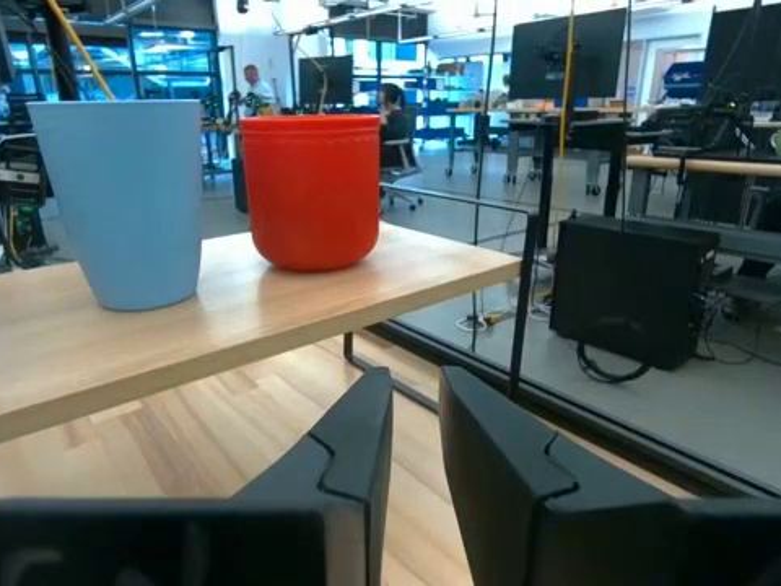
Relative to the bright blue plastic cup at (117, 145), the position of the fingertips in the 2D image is lower.
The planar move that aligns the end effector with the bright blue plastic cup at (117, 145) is 12.4 cm to the left and 3.7 cm up.
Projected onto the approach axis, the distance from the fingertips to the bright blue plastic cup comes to 14.5 cm.
